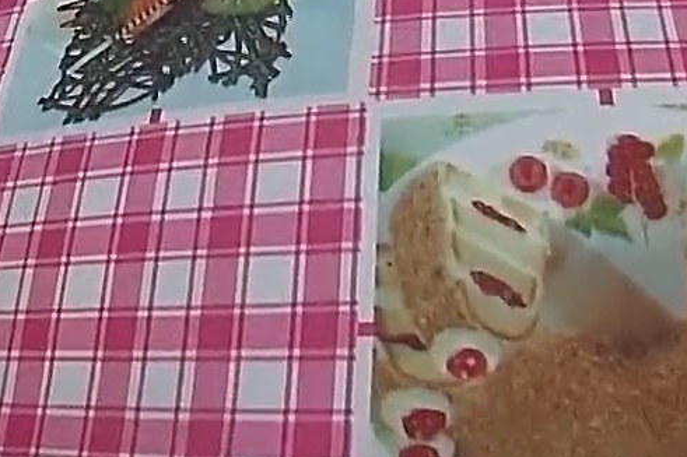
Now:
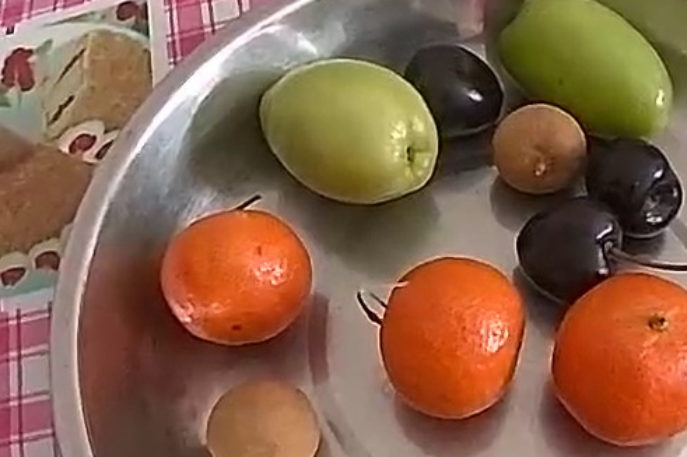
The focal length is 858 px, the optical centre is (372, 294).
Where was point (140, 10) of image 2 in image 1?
out of view
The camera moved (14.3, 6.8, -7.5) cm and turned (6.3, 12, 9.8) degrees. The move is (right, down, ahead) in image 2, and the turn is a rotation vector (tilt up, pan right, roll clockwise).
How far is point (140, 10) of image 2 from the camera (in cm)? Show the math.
Match in image 1: out of view, so can't triangulate
Depth by eye ≈ 28.7 cm
